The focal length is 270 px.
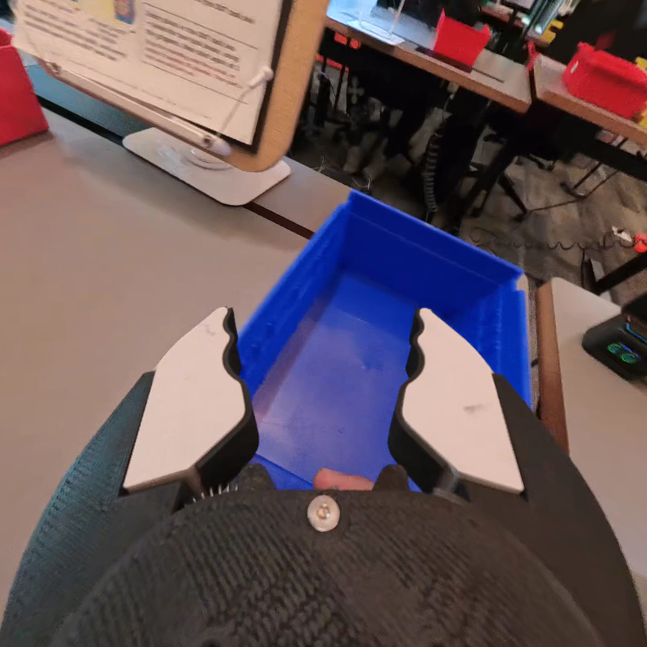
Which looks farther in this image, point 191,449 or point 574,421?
point 574,421

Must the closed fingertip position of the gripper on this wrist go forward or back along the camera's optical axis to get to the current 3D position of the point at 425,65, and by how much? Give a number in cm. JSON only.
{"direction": "forward", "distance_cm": 96.1}

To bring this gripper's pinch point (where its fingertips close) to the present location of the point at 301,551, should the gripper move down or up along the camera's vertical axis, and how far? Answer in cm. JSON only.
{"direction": "down", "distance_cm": 4.6}

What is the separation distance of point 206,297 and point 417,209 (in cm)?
184.1

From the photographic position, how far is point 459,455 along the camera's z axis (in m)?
0.06

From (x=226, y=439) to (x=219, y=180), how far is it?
1.508 feet

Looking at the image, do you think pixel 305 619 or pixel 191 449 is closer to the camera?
pixel 305 619

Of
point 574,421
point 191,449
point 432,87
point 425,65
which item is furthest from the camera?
point 432,87

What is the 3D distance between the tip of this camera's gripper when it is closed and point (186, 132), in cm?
28.9

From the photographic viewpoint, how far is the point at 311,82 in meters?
2.04

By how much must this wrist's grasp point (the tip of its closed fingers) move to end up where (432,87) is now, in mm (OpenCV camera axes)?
(488, -1045, 1068)

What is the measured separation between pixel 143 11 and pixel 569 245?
8.875 feet

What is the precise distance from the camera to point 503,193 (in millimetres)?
2221

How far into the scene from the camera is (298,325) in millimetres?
315

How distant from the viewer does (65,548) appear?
4.9 cm

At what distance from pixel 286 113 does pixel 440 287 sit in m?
0.27

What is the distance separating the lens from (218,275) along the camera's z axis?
0.33 meters

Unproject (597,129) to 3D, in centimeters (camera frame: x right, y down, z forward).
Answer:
(110.2, -78.0, 109.2)

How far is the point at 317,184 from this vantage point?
1.589 feet

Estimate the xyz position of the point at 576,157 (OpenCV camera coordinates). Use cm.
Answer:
(283.1, -186.4, 304.3)

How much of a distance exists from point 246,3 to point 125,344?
0.34m

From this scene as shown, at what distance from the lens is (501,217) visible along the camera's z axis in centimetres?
202.1

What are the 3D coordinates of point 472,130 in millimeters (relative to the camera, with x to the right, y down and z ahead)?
(767, -993, 1400)

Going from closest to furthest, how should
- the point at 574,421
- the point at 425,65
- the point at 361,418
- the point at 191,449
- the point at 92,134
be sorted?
1. the point at 191,449
2. the point at 361,418
3. the point at 574,421
4. the point at 92,134
5. the point at 425,65

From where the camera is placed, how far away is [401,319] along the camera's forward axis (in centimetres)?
35.5

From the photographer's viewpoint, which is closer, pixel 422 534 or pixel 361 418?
pixel 422 534

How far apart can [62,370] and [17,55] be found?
40.9 centimetres
